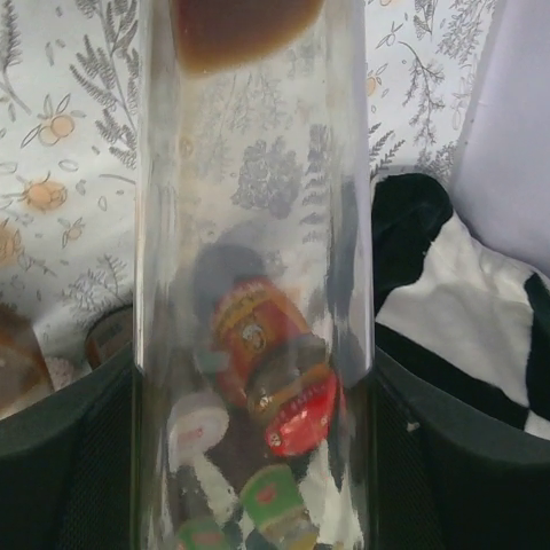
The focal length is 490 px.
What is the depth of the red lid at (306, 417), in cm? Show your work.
True size ≈ 1.2 cm
Opposite edges: (292, 397), (323, 440)
Size in the image = √((323 - 292)² + (440 - 397)²) = 53 px
Distance = focal length · true size / size in the image = 490 · 1.2 / 53 = 11.1 cm
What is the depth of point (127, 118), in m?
0.247
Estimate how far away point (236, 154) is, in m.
0.120
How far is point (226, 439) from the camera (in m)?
0.104
